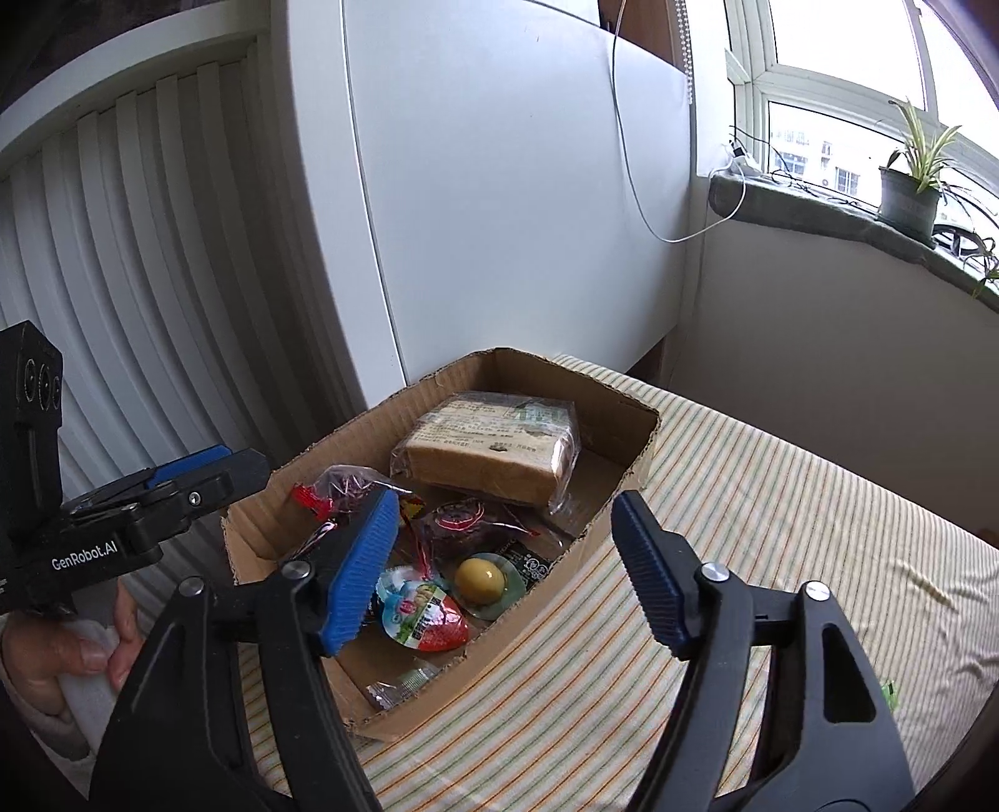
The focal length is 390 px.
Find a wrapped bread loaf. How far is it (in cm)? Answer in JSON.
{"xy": [487, 450], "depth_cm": 23.1}
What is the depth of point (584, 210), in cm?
37.0
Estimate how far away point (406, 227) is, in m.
0.236
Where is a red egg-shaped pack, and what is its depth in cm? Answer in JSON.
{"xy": [425, 616], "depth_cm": 17.2}
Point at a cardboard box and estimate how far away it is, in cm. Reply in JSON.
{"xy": [637, 431], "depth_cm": 24.8}
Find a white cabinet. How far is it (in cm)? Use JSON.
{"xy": [500, 219], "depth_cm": 29.5}
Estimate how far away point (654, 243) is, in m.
0.519
